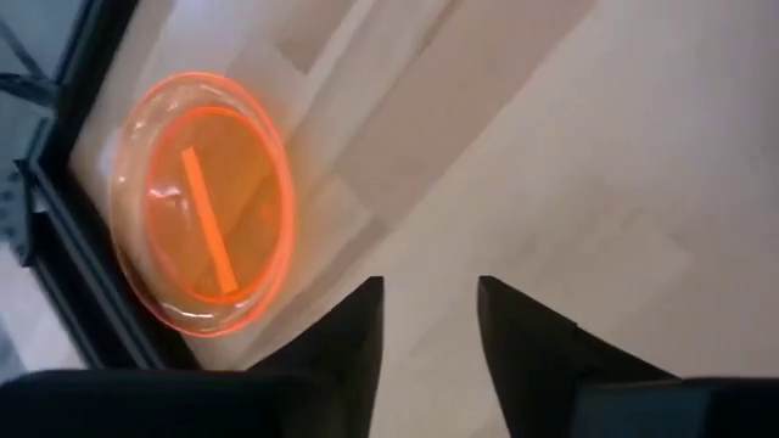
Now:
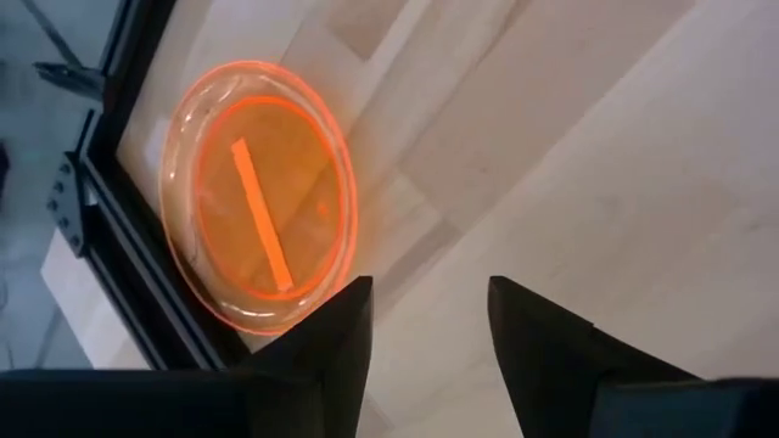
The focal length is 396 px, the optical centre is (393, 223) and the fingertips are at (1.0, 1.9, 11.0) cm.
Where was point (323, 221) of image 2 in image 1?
[265, 225]
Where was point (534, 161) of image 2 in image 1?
[452, 161]
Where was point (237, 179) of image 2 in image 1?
[186, 185]
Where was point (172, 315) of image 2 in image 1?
[115, 320]
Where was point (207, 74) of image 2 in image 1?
[159, 85]
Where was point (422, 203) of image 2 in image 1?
[355, 203]
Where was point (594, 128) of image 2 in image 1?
[502, 130]
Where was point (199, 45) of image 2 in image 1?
[152, 58]
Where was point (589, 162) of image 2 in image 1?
[498, 162]
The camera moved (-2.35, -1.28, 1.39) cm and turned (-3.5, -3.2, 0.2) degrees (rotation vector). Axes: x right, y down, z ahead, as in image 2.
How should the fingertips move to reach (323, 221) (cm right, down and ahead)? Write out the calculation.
Match in image 1: (265, 225)
Lens distortion: small
Corrected for the turn = (265, 225) rotated by (3.5, 3.2, -0.2) degrees = (289, 201)
Parallax in x = 289 − 323 = -34 px
Pixels from centre = 289 − 393 = -104 px
Depth = (focal length × move right − pixels from centre × move ahead) ÷ parallax = (396 × (-2.35) − (-104) × 1.39) ÷ (-34) = (-930.6 − (-144.56)) ÷ (-34) = -786.04 ÷ (-34) = 23.1 cm
Right of the camera = (x − centre x) × depth ÷ focal length = (323 − 393) × 23.1 ÷ 396 = -4.1 cm
Down from the camera = (y − centre y) × depth ÷ focal length = (221 − 223) × 23.1 ÷ 396 = -0.1 cm
From the fingertips = (right, down, depth) − fingertips = (-4.1, -0.1, 23.1) − (1.0, 1.9, 11.0) = (-5.1, -2.0, 12.1) cm
Between the fingers? no
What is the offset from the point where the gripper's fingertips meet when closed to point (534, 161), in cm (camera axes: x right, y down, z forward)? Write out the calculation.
Match in image 1: (452, 161)
Lens distortion: small
Corrected for the turn = (452, 161) rotated by (3.5, 3.2, -0.2) degrees = (475, 135)
Parallax in x = 475 − 534 = -59 px
Pixels from centre = 475 − 393 = 82 px
Depth = (focal length × move right − pixels from centre × move ahead) ÷ parallax = (396 × (-2.35) − 82 × 1.39) ÷ (-59) = (-930.6 − 113.98) ÷ (-59) = -1044.58 ÷ (-59) = 17.7 cm
Right of the camera = (x − centre x) × depth ÷ focal length = (534 − 393) × 17.7 ÷ 396 = 6.3 cm
Down from the camera = (y − centre y) × depth ÷ focal length = (161 − 223) × 17.7 ÷ 396 = -2.8 cm
From the fingertips = (right, down, depth) − fingertips = (6.3, -2.8, 17.7) − (1.0, 1.9, 11.0) = (5.3, -4.7, 6.7) cm
Between the fingers? no
